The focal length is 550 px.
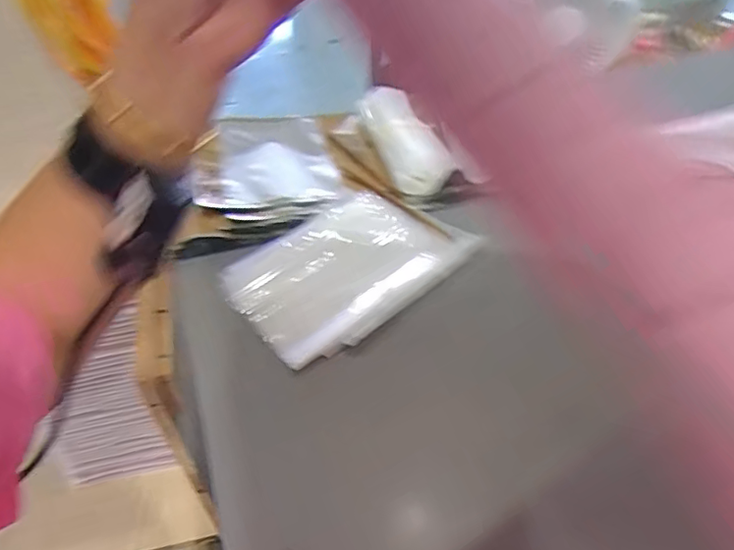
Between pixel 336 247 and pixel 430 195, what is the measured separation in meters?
0.17

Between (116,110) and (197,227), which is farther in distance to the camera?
(197,227)

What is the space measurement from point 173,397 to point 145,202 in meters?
0.40

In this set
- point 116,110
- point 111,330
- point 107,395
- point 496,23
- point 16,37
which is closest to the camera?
point 116,110

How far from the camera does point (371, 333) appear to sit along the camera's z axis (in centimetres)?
60.5

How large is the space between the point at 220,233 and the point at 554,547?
0.52m

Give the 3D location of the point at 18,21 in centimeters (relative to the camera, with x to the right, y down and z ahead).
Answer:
(-35.1, -25.5, 54.7)

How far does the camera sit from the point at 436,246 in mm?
721

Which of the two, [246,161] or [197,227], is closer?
[197,227]

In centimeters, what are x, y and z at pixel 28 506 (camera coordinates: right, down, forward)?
(-48.7, 33.3, 78.4)

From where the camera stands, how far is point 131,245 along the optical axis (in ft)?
0.94

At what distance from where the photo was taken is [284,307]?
0.63 metres

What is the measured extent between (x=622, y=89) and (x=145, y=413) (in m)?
1.62

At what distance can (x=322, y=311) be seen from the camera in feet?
2.08

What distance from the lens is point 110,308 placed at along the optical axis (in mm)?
325

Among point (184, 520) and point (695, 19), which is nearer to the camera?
point (184, 520)

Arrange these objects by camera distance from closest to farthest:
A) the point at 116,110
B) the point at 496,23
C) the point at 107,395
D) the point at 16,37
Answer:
1. the point at 116,110
2. the point at 16,37
3. the point at 107,395
4. the point at 496,23

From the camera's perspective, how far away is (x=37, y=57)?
1.942 ft

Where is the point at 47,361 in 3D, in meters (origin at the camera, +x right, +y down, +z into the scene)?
(-0.191, 0.052, 0.326)

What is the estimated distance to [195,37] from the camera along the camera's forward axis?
0.892ft

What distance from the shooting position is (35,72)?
606mm

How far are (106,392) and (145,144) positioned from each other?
0.59 meters

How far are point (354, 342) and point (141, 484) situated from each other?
504 millimetres
